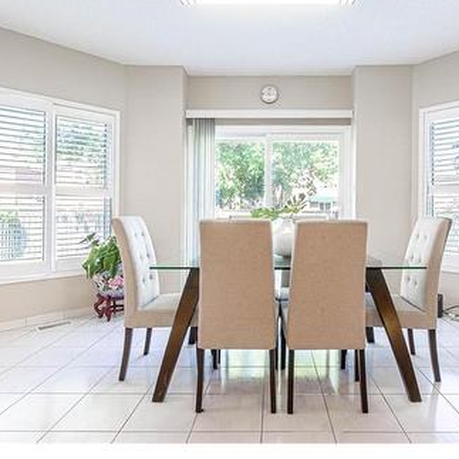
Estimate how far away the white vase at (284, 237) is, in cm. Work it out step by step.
Edges: (283, 218), (283, 257)
Actual size ≈ 25.4 cm
Apparent size = 257 - 218 = 39 px
Focal length ≈ 420 px
Depth = focal length × actual size / apparent size = 420 × 25.4 / 39 = 273.5 cm
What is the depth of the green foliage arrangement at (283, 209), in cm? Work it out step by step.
Edges: (251, 217), (306, 199)
Actual size ≈ 39.6 cm
Apparent size = √((306 - 251)² + (217 - 199)²) = 58 px
Depth = focal length × actual size / apparent size = 420 × 39.6 / 58 = 286.8 cm
